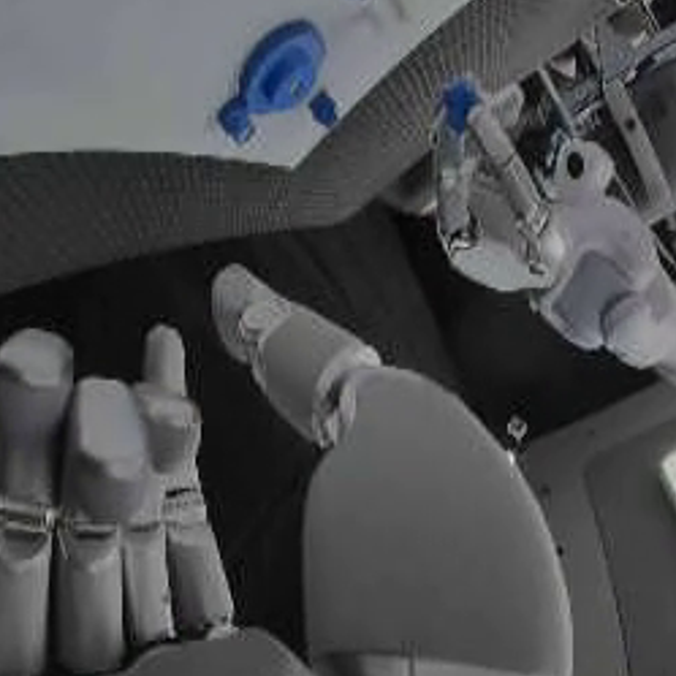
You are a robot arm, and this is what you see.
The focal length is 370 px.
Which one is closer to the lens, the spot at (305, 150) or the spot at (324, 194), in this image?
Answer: the spot at (305, 150)
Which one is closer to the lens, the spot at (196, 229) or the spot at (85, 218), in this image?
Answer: the spot at (85, 218)
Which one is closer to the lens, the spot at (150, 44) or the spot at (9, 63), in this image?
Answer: the spot at (9, 63)
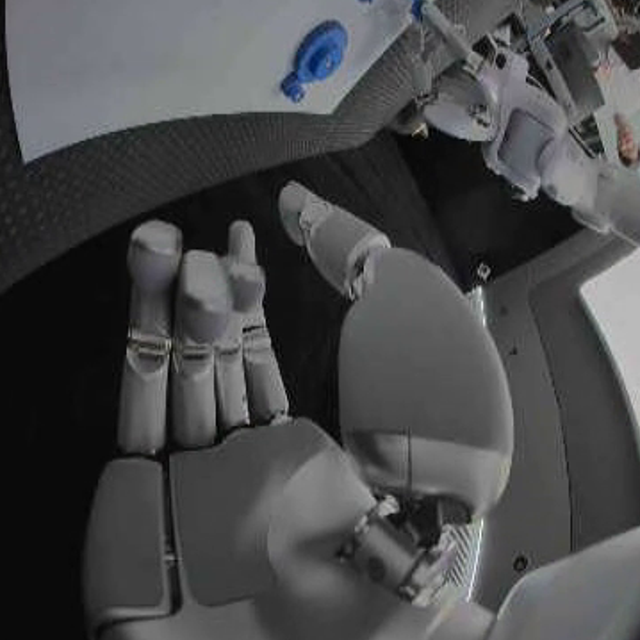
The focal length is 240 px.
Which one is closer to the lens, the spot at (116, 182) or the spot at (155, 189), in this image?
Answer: the spot at (116, 182)
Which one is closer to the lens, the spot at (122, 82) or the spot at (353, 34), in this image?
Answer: the spot at (122, 82)
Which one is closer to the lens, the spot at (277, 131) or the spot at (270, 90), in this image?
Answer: the spot at (270, 90)
